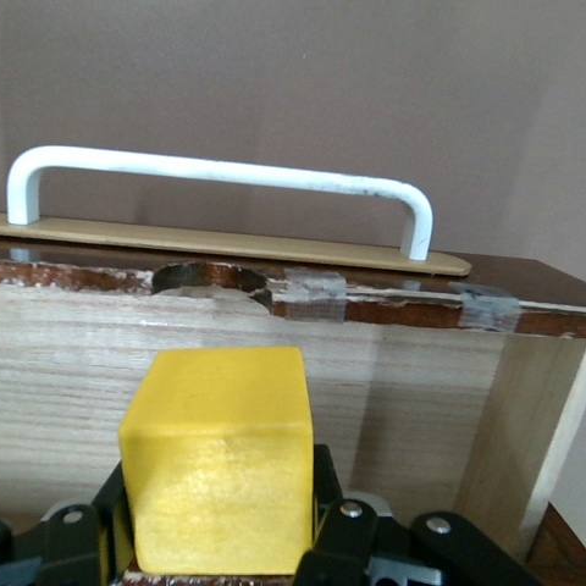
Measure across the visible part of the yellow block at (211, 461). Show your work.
Real size ≈ 4.7 cm
Edge pixels: (122, 461), (311, 461)
Size in the image = 311 − 122 = 189 px
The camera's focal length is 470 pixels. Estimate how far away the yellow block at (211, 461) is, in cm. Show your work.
Depth = focal length × real size ÷ size in the image = 470 × 4.7 ÷ 189 = 11.7 cm
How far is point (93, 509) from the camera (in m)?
0.116
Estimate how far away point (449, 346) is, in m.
0.238
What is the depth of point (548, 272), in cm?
21.1
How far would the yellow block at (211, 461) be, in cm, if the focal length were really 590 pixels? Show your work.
Depth = focal length × real size ÷ size in the image = 590 × 4.7 ÷ 189 = 14.7 cm
